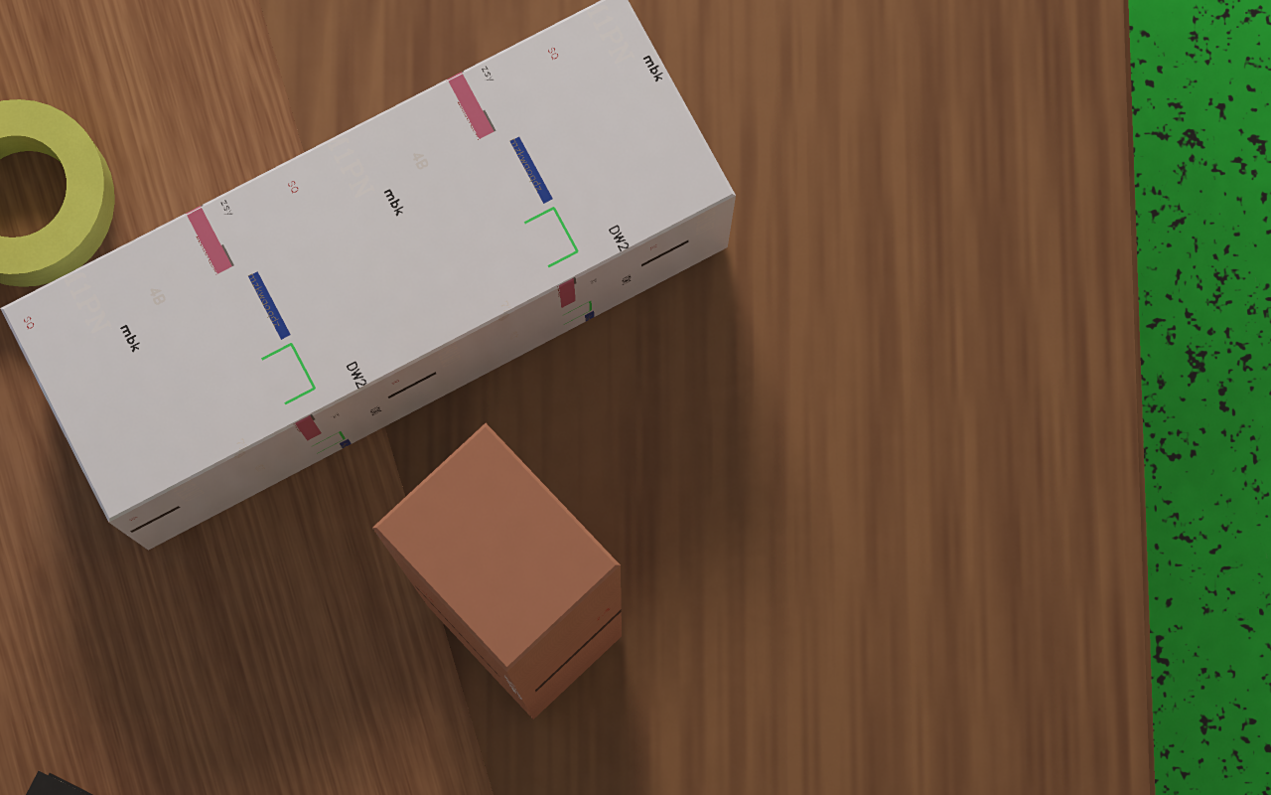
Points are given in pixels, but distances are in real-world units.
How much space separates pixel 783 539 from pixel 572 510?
65 millimetres

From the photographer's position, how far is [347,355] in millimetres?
827

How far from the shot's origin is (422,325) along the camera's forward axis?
0.828 m

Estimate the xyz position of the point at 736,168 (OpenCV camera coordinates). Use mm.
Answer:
(32, -72, 909)

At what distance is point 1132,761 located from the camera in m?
0.879

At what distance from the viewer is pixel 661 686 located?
2.895ft

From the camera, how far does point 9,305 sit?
2.720 feet

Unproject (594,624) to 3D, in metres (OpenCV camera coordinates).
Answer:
(-0.011, 0.060, 0.769)

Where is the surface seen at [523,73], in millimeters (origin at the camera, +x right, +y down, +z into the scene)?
(-32, -94, 841)

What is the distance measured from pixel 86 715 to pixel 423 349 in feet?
0.530

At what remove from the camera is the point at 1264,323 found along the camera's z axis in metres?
1.673

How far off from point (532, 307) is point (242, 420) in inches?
3.51

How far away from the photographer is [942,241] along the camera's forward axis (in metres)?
0.906

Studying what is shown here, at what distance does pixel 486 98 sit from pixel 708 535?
15.3 cm

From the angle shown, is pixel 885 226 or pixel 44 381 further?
pixel 885 226

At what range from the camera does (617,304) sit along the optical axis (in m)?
0.900

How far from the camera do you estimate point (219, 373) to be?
0.826 metres

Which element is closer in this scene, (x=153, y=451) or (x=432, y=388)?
(x=153, y=451)

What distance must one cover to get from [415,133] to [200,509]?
0.132m

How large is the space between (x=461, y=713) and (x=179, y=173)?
0.624 ft
